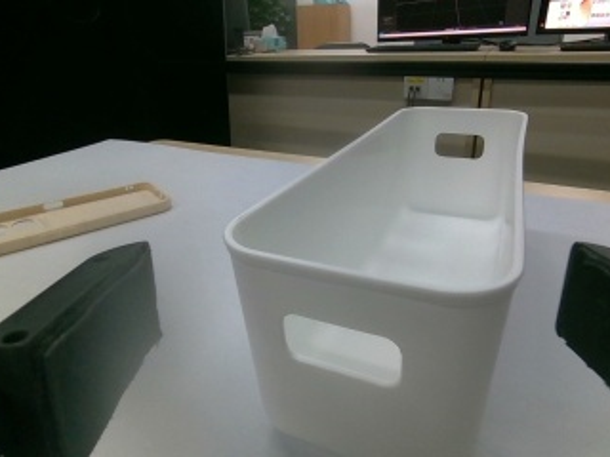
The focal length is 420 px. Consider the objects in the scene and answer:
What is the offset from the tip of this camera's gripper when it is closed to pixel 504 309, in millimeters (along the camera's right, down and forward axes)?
(43, 16, 2)

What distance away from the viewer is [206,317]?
263mm

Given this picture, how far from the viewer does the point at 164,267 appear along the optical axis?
0.321 metres

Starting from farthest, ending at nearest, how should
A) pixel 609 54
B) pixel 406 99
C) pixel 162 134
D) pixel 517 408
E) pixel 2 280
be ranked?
pixel 162 134, pixel 406 99, pixel 609 54, pixel 2 280, pixel 517 408

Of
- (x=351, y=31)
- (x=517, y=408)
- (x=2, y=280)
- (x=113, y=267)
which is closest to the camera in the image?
(x=113, y=267)

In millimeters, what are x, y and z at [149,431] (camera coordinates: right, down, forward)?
(-70, 92, 189)

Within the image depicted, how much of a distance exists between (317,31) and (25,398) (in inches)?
184.95

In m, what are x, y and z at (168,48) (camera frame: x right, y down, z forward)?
(-0.479, -0.636, 1.470)

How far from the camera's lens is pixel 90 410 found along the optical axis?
0.226 ft

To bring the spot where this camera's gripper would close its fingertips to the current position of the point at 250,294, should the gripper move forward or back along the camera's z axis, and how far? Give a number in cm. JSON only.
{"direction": "forward", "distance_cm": 3.2}

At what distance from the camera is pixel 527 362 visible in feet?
0.709

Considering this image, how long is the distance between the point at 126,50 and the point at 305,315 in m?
1.712

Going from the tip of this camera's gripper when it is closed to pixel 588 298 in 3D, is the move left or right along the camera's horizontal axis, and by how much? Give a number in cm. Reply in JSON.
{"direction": "right", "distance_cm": 4.4}

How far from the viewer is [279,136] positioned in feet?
5.927

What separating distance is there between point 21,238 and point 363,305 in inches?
13.63

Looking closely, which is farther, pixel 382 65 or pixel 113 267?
pixel 382 65

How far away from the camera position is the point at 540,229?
34.3 centimetres

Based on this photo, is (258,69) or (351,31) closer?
(258,69)

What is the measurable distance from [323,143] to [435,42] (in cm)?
62.7

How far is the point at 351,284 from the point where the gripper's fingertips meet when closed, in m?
0.013

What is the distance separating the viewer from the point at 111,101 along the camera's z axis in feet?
5.411

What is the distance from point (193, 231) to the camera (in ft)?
1.233

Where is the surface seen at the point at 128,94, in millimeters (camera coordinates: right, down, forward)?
(-690, -528, 1639)

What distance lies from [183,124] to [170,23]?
0.345 metres

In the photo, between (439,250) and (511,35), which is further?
(511,35)

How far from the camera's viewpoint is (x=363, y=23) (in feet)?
13.087

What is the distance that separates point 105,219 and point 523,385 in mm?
359
